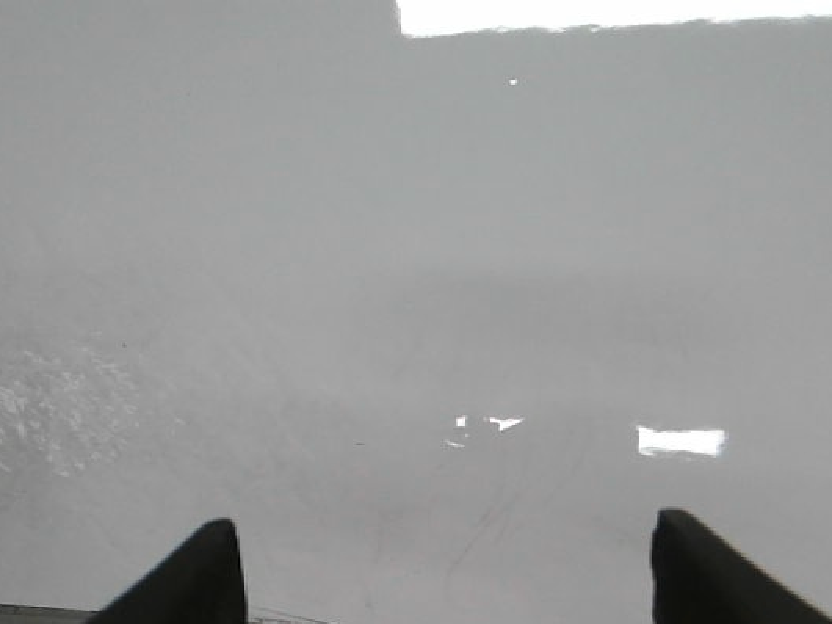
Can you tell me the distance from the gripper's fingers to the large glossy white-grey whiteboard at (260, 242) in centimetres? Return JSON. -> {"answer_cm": 20.2}
